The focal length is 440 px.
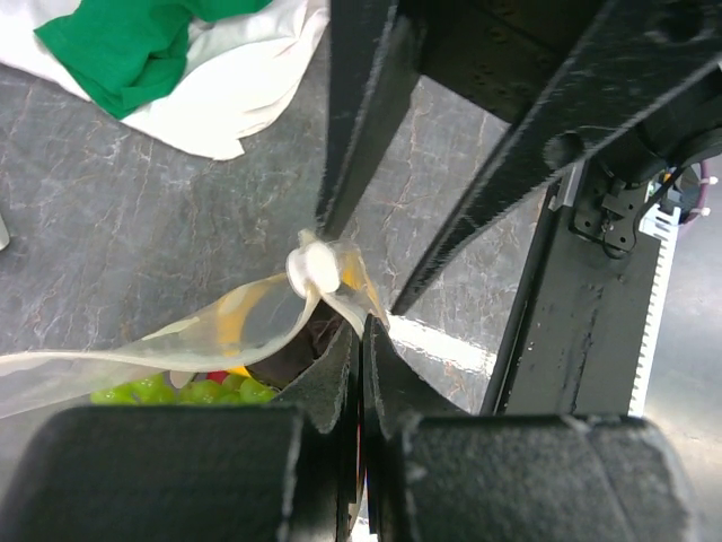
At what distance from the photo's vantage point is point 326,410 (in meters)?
0.075

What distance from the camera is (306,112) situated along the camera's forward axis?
0.444 meters

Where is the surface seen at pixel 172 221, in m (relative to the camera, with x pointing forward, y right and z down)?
(0.397, -0.176, -0.046)

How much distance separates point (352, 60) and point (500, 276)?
1.148ft

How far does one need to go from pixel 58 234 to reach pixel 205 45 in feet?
0.745

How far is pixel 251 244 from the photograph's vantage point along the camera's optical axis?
402mm

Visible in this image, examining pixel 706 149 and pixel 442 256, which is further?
pixel 706 149

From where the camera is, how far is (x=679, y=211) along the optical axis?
18.81 inches

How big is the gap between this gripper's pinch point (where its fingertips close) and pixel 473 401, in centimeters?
28.0

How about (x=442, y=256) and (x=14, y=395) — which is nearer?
(x=442, y=256)

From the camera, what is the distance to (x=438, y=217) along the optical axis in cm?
43.5

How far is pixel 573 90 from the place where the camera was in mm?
90

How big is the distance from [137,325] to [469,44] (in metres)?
0.348

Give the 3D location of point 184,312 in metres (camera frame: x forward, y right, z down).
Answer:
(0.379, -0.157, 0.034)

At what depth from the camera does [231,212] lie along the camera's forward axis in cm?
40.7

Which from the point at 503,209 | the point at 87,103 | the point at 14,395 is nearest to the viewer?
the point at 503,209

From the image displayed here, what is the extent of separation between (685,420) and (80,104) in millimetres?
648

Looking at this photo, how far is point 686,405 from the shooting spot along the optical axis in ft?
1.381

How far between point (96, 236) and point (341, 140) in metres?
0.348

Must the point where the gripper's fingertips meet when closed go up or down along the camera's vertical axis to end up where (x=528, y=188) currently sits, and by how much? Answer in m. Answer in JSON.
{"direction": "up", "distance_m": 0.040}

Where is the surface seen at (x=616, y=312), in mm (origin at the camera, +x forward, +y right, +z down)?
(433, 246, 39)

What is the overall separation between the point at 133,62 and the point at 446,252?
1.267 feet

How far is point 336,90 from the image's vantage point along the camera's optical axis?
4.59 inches

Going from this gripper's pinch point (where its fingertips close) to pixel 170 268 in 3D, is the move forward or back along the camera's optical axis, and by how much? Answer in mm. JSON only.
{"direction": "forward", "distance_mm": 238}

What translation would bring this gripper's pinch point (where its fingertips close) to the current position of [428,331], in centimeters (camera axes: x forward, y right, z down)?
(25.5, 5.7, 3.5)

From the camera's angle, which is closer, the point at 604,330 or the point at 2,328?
the point at 2,328

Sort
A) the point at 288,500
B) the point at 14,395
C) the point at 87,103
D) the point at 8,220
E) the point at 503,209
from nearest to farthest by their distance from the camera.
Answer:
the point at 288,500
the point at 503,209
the point at 14,395
the point at 8,220
the point at 87,103
